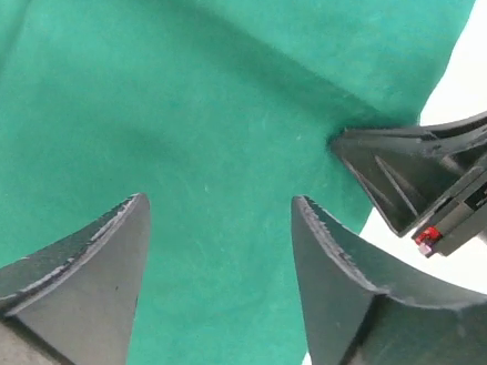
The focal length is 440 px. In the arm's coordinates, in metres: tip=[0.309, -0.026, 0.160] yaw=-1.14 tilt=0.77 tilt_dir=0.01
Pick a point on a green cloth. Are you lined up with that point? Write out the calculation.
Green cloth: pixel (170, 41)
Going straight down, the gripper lands at: (150, 138)
Offset right in the picture ≈ 0.014 m
Offset up in the picture ≈ 0.061 m
Picture right, in the arm's axes = (cos(yaw), sin(yaw)) = (cos(-1.14), sin(-1.14)) = (0.418, -0.909)
Picture up, in the arm's axes = (-sin(yaw), cos(yaw)) = (0.909, 0.418)
Move = offset right * picture right + offset up * picture up = 0.014 * (0.418, -0.909) + 0.061 * (0.909, 0.418) = (0.061, 0.013) m
Goal = tip + move = (0.309, -0.026) + (0.061, 0.013) = (0.370, -0.013) m
Length of the move = sqrt(0.061^2 + 0.013^2) = 0.062 m
Lined up (within 0.02 m)? 0.062 >= 0.02, so no
